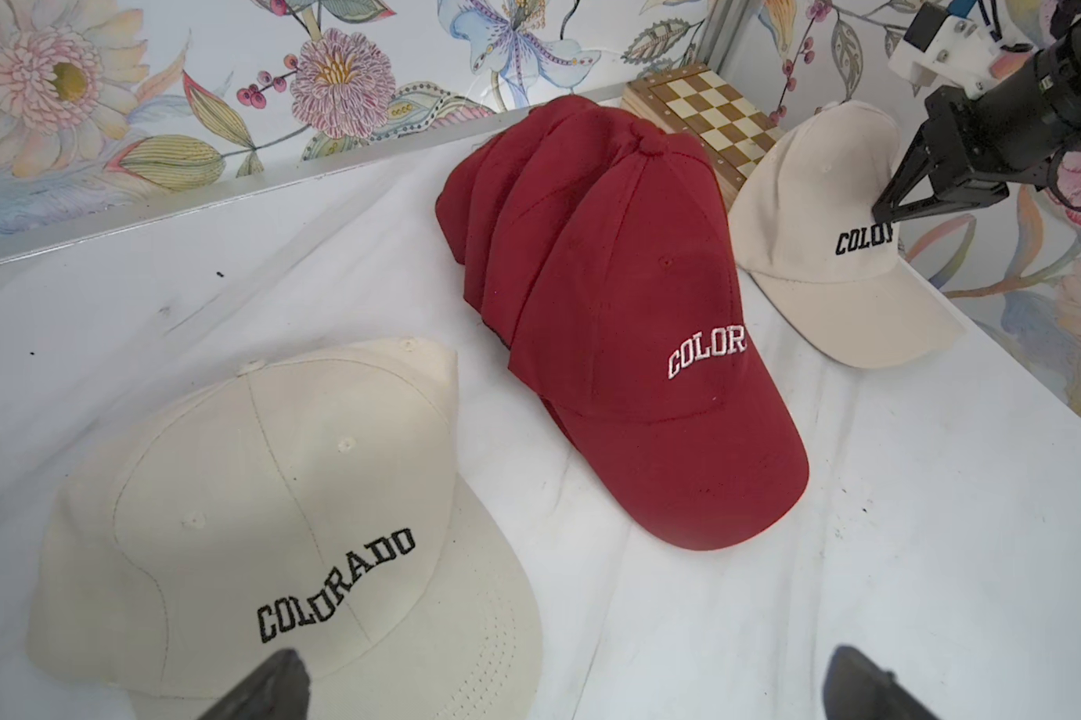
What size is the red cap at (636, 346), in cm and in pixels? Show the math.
Physical size ≈ 20.9 cm
Opposite edges: (586, 195), (703, 548)
Apparent size = √((703 − 586)² + (548 − 195)²) = 372 px
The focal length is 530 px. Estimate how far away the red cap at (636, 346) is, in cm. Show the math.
Depth = focal length × physical size ÷ apparent size = 530 × 20.9 ÷ 372 = 29.8 cm
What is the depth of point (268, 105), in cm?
41.7
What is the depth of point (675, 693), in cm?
29.0
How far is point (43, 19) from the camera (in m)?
0.311
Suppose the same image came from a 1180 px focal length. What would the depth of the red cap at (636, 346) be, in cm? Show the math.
Depth = focal length × physical size ÷ apparent size = 1180 × 20.9 ÷ 372 = 66.3 cm
